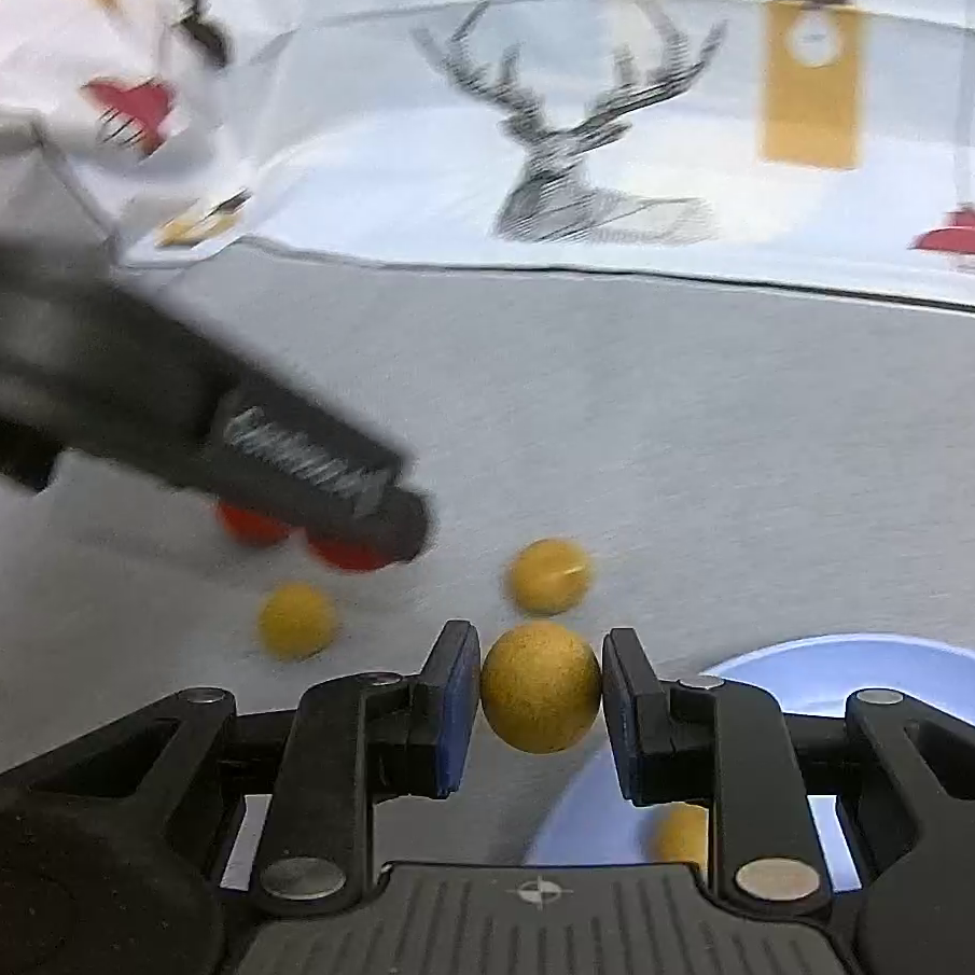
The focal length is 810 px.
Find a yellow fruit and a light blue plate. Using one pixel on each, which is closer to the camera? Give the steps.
Yellow fruit: pixel (540, 684), depth ≈ 13.1 cm
Light blue plate: pixel (594, 825), depth ≈ 21.6 cm
Comparison: 13.1 < 21.6
Closer to the camera: yellow fruit
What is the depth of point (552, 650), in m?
0.135
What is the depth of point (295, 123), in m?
0.534
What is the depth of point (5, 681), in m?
0.272
